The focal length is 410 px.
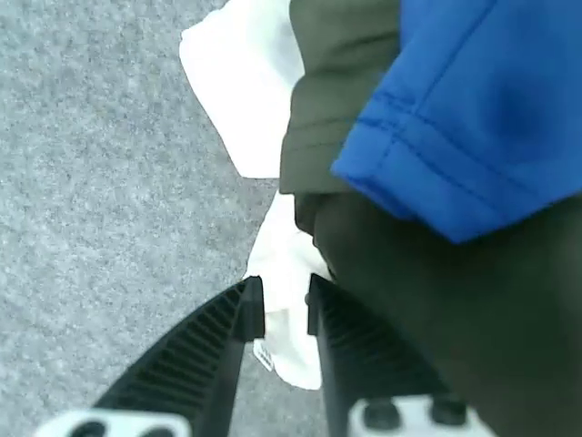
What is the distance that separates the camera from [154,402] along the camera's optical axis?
81 millimetres

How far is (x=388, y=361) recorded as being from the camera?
91 mm

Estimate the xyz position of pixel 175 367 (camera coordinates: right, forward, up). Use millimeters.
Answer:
(-23, 90, -33)

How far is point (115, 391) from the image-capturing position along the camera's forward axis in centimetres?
8.3

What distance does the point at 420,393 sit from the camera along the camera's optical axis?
8.2cm

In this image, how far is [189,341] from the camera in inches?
3.86

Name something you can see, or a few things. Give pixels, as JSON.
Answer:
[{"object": "white shirt", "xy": [286, 256]}]

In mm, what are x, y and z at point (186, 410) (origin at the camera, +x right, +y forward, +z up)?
(-18, 80, -38)

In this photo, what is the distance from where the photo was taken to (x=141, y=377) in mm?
87

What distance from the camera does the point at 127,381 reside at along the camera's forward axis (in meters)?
0.086

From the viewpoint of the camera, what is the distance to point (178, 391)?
3.33 inches
